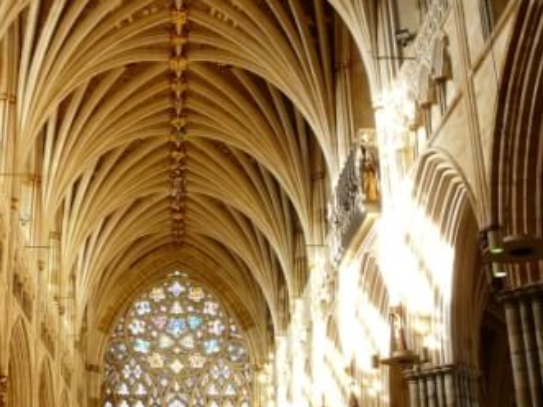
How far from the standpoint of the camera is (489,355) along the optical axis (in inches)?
1190

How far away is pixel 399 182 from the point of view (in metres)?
19.1

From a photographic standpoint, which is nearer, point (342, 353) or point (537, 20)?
point (537, 20)

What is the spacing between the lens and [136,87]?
30938 millimetres

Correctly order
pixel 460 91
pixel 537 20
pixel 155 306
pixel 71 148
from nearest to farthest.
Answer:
pixel 537 20
pixel 460 91
pixel 71 148
pixel 155 306

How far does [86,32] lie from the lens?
2614 cm

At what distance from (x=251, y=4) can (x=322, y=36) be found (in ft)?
7.67

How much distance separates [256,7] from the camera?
1042 inches

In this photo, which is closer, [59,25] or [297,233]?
[59,25]

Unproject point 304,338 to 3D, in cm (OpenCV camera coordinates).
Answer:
(113, 473, 3257)

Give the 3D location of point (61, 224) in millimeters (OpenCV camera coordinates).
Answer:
(-7994, 774, 34780)

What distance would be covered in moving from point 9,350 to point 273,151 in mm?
11761

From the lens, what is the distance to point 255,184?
117 ft

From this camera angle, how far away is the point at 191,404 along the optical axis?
1710 inches

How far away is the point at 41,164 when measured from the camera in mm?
29654

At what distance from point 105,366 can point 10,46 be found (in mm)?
22782

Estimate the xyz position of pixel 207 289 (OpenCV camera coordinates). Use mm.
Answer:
(-3183, 4279, 45929)

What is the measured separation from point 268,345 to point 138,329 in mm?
6406

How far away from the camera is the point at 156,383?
143ft

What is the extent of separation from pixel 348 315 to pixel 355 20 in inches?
303

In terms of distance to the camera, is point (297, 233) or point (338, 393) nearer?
point (338, 393)

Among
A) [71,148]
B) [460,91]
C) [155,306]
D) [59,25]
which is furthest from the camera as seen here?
[155,306]

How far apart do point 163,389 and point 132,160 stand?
13240 millimetres
